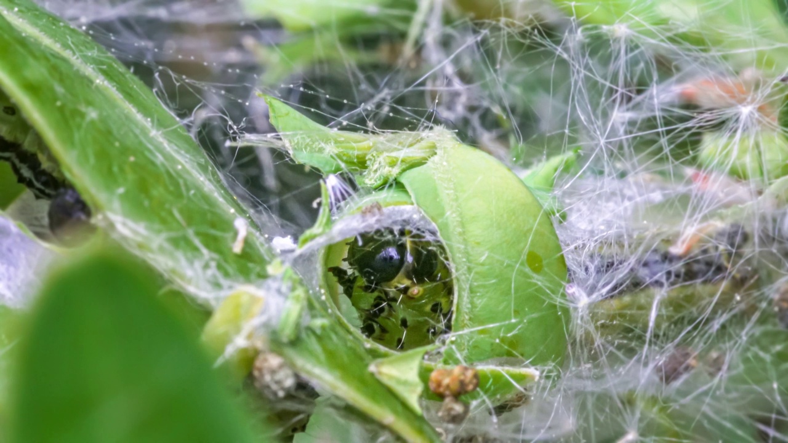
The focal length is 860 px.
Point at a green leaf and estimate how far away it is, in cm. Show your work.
Pixel: (495, 258)
Edge pixels: (450, 144), (534, 363)
Size in the image = sqrt((534 - 450)^2 + (363 - 144)^2) = 235 px
True size ≈ 1.0 cm
Distance = focal length * true size / size in the image = 860 * 1.0 / 235 = 3.7 cm
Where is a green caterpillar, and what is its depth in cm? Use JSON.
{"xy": [397, 287], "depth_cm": 3.9}
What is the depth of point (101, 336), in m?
0.025
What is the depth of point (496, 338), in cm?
3.6
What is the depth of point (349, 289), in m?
0.039
